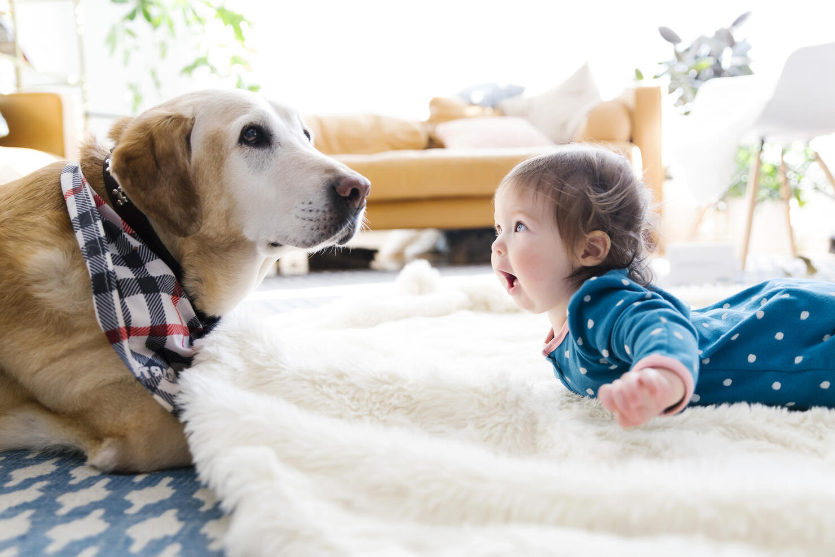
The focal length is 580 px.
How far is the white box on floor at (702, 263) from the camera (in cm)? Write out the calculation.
Opposite edges: (669, 264), (736, 261)
Actual span ≈ 29.3 cm
Span in pixels = √((736 − 669)² + (264 − 261)²) = 67 px
Distance = focal length × actual span / span in pixels = 580 × 29.3 / 67 = 253.6 cm
